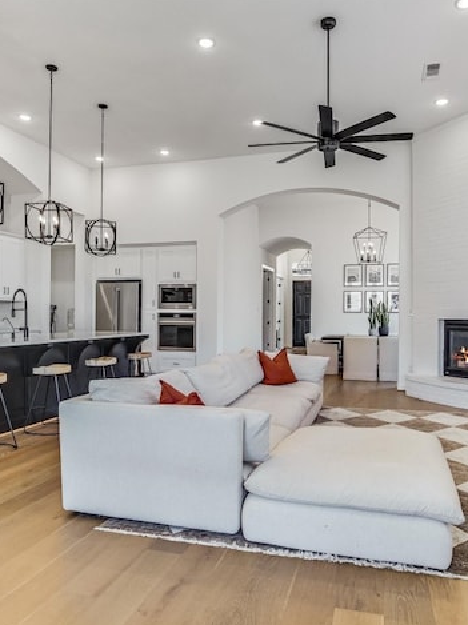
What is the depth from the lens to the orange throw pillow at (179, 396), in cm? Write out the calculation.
Opposite edges: (158, 402), (204, 404)
Real size parallel to the image plane ≈ 26.5 cm
Size in pixels = √((204 - 158)² + (404 - 402)²) = 46 px
Focal length ≈ 480 px
Depth = focal length · real size / size in pixels = 480 · 26.5 / 46 = 276.5 cm
